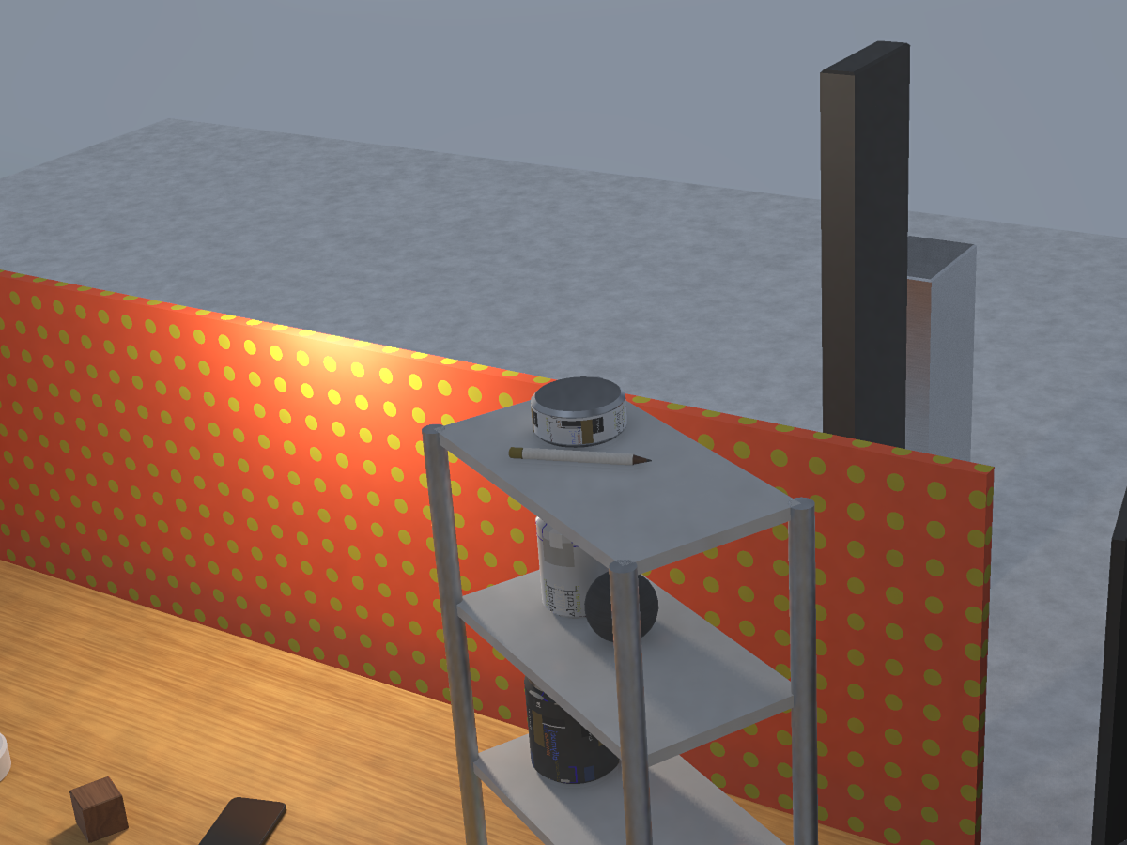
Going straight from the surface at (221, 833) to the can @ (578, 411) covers 0.75 m.
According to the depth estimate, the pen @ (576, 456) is 1.58 m from the camera.
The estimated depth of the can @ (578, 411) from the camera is 1.59 m.
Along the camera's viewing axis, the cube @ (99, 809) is 2.04 m out.
